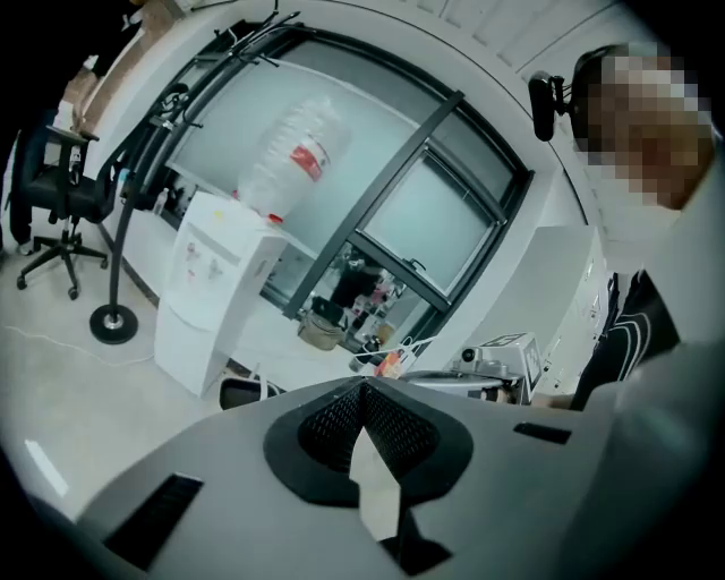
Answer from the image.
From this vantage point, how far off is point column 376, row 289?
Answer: 49.5 inches.
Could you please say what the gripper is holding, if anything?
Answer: Nothing that can be clearly seen.
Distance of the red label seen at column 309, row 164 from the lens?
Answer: 18.4 inches.
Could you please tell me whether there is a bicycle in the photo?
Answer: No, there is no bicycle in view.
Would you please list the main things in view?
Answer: In view are a water dispenser with a large clear bottle, a black office chair, a black stand with a round base, a window with a dark frame, a person with a blurred face, and part of the gripper.
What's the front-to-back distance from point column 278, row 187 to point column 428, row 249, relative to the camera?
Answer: 25.3 inches.
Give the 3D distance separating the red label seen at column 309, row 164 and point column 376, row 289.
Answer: 36.4 inches.
